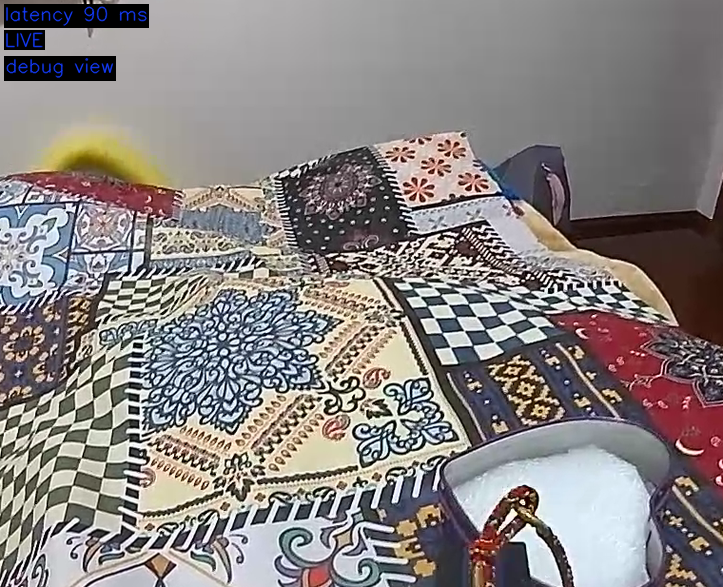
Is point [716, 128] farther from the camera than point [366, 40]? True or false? true
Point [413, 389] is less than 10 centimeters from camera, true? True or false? false
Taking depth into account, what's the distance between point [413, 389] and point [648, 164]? 188.1 centimeters
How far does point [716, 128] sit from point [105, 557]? 228.5 centimeters
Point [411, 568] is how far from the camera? 22.0 centimeters
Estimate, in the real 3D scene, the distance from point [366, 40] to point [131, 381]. 124.5 centimeters
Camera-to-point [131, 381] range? 33.5 centimeters
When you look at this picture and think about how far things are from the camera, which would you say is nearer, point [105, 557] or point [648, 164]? point [105, 557]
